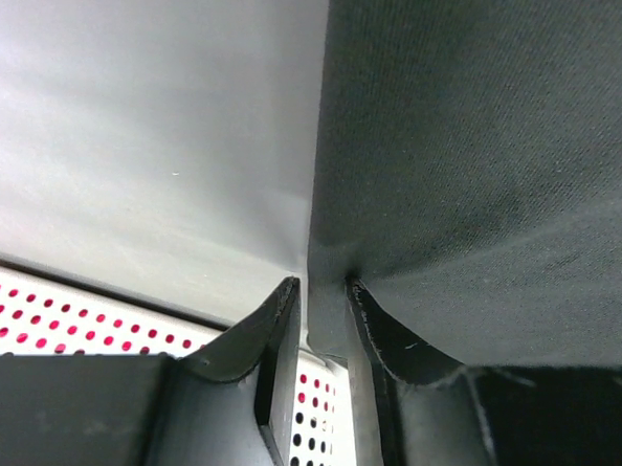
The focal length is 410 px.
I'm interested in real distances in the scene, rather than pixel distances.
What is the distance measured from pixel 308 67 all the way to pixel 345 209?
1.63 inches

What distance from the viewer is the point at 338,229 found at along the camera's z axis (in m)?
0.112

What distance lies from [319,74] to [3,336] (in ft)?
0.844

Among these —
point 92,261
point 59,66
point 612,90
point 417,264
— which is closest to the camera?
point 612,90

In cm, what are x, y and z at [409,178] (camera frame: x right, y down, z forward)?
(2.1, -1.2, 8.8)

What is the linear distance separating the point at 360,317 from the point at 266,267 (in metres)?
0.066

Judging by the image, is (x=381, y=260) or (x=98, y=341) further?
(x=98, y=341)

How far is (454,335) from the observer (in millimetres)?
160

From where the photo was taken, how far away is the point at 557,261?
10.2 centimetres

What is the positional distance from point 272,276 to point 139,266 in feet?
0.258

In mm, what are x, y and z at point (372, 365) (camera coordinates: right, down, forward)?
(11, 23, 70)

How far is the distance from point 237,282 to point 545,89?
0.148 meters

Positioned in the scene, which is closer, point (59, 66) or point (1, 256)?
point (59, 66)

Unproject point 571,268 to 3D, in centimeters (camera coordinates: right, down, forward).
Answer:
(6.7, 0.9, 10.3)

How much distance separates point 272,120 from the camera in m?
0.085

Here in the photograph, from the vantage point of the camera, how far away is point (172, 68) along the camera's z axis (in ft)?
0.258

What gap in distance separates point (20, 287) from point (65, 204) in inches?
5.49

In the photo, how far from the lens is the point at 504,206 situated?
89mm

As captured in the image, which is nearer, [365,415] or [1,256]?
[365,415]

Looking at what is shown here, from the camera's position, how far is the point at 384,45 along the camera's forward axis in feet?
0.203

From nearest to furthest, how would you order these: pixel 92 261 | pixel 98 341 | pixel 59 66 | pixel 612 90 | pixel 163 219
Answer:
pixel 612 90
pixel 59 66
pixel 163 219
pixel 92 261
pixel 98 341

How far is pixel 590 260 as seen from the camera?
0.098m

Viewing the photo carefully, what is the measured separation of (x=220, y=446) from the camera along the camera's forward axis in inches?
2.01
